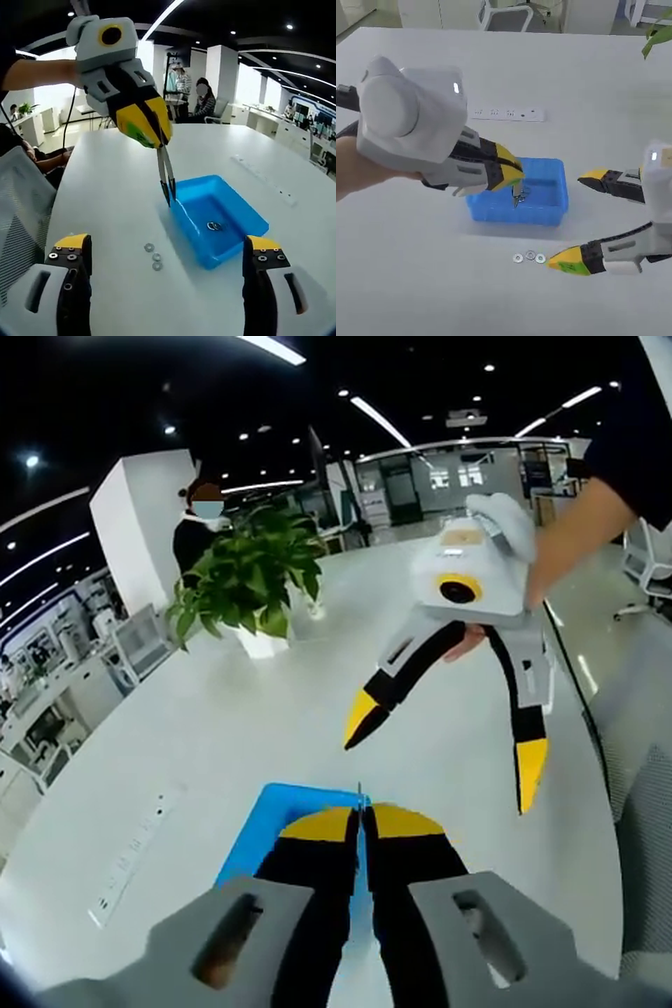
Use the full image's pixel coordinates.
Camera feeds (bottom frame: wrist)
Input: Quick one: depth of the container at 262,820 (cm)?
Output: 28.0 cm
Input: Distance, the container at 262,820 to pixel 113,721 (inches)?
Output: 29.1 in
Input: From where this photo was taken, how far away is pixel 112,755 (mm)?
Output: 550 mm
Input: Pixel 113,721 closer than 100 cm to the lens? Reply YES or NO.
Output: YES
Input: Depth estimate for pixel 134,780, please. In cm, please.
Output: 44.8 cm
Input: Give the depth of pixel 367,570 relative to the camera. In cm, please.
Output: 116.5 cm
